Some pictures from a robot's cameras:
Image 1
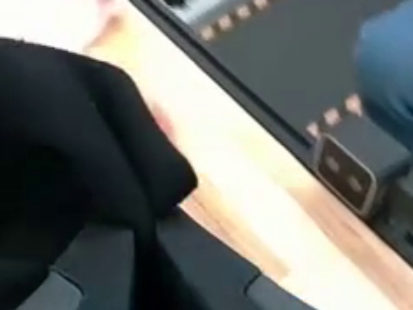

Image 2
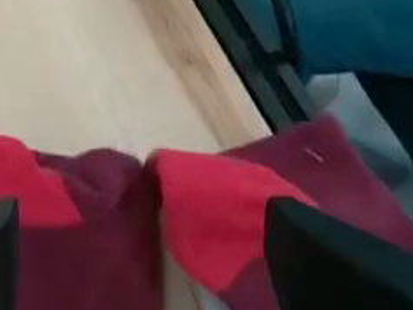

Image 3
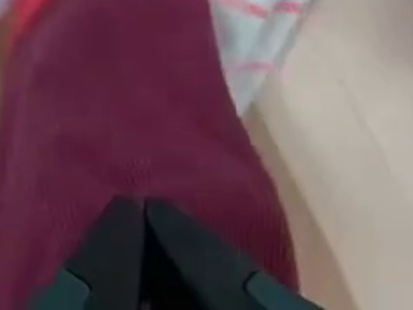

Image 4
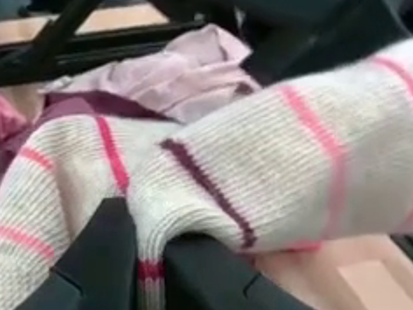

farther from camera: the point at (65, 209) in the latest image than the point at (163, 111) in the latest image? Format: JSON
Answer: {"answer": false}
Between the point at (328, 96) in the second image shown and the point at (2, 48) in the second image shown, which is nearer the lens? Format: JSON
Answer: {"answer": "point at (2, 48) in the second image shown"}
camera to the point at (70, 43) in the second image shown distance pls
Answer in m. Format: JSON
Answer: {"answer_m": 0.196}
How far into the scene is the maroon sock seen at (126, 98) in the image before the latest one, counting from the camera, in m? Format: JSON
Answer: {"answer_m": 0.131}
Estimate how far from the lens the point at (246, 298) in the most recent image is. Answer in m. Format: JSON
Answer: {"answer_m": 0.070}
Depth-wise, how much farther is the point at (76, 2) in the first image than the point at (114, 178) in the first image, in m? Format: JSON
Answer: {"answer_m": 0.385}
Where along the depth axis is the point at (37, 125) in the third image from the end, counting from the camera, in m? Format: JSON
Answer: {"answer_m": 0.177}
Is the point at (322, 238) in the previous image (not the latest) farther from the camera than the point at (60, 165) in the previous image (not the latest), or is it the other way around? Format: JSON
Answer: {"answer": "point at (322, 238) in the previous image (not the latest)"}
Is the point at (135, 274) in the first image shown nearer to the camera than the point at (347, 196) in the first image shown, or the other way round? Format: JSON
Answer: {"answer": "point at (135, 274) in the first image shown"}
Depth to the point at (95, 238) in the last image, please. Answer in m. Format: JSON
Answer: {"answer_m": 0.085}
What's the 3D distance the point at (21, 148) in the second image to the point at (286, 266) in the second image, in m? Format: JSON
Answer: {"answer_m": 0.074}
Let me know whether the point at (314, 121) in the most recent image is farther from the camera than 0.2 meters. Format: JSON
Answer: {"answer": false}
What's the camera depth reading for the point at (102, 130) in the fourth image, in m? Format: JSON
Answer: {"answer_m": 0.115}
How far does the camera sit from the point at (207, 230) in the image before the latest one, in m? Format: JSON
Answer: {"answer_m": 0.093}
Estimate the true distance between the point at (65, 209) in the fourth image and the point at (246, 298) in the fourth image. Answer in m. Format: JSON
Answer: {"answer_m": 0.051}
